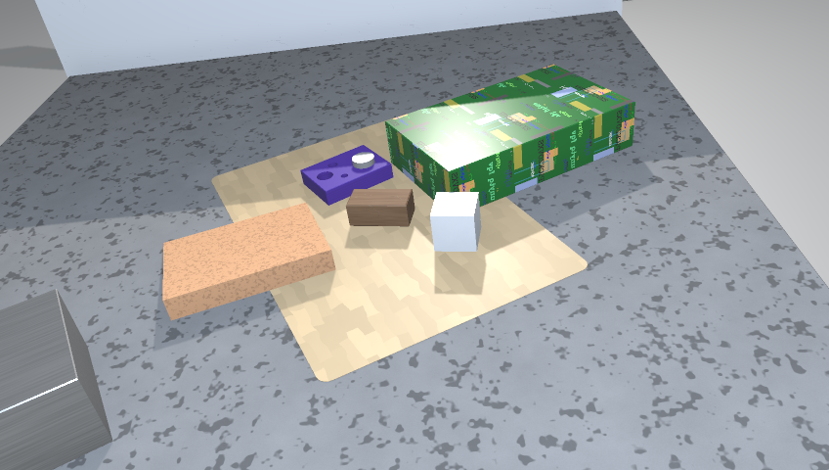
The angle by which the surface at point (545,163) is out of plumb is 0°.
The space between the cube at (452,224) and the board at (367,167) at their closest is 0.107 m.
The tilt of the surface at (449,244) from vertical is 0°.
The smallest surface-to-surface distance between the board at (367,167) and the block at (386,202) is 0.027 m.
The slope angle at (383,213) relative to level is 90°.
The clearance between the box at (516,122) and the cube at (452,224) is 0.014 m.
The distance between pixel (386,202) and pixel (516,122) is 0.154 m.
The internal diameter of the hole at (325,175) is 0.017 m.
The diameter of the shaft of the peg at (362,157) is 0.023 m.
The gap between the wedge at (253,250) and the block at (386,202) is 0.029 m.
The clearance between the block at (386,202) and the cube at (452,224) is 0.029 m.
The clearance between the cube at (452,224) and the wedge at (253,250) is 0.087 m.
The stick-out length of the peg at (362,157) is 0.007 m.
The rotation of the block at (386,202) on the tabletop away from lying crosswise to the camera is 11°.
